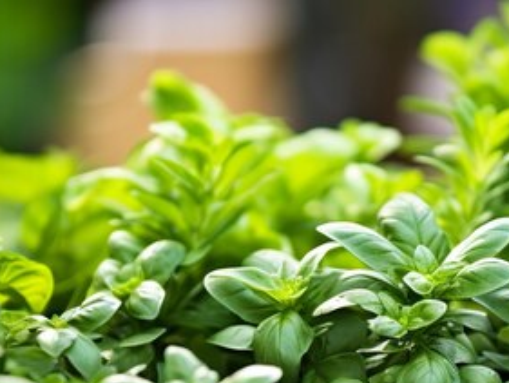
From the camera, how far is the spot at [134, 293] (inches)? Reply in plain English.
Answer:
Relative to the camera, the spot at [134, 293] sits at a depth of 40.4 in.
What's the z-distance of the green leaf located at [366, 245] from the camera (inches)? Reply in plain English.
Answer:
The camera sees the green leaf located at [366, 245] at a depth of 39.7 in.
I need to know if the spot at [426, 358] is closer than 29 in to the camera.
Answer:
no
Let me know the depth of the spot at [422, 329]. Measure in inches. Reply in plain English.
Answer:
The z-distance from the camera to the spot at [422, 329] is 39.4 in.
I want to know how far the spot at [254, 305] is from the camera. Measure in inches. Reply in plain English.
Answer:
Looking through the camera, the spot at [254, 305] is about 40.2 in away.
